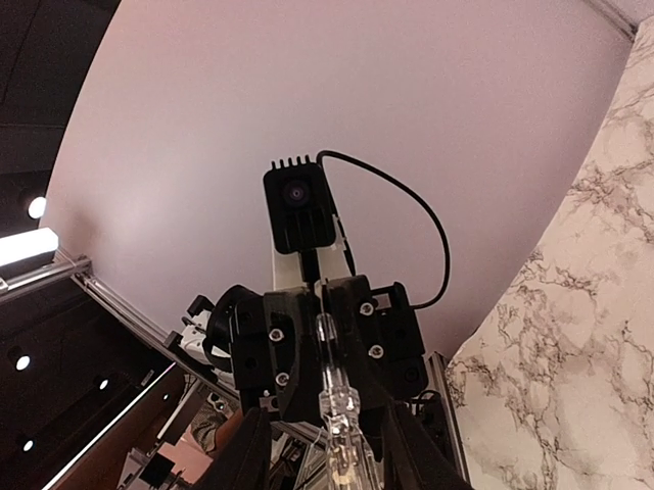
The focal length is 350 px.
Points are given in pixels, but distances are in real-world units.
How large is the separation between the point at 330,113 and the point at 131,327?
0.595 meters

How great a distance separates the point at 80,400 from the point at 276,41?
4.984 meters

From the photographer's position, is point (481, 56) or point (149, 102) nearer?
point (481, 56)

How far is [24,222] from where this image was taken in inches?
80.67

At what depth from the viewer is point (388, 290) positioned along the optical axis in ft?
0.650

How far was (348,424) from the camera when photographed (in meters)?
0.089

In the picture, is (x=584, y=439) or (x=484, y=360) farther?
(x=484, y=360)

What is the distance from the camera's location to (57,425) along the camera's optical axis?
314.1 centimetres

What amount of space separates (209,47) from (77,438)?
4785mm

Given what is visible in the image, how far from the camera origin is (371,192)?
1.834 ft

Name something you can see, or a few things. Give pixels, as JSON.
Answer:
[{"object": "thin pale strip", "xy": [337, 409]}]

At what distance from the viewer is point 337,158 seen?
55.7 centimetres

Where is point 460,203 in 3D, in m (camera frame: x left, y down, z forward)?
(-0.228, -0.063, 0.538)

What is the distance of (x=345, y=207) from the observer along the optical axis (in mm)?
570

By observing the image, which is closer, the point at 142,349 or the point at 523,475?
the point at 523,475

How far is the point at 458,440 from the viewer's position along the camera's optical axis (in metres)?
0.364

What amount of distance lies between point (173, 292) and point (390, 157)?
487 mm

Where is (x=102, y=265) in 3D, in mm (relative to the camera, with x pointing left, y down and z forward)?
(488, 53, 690)
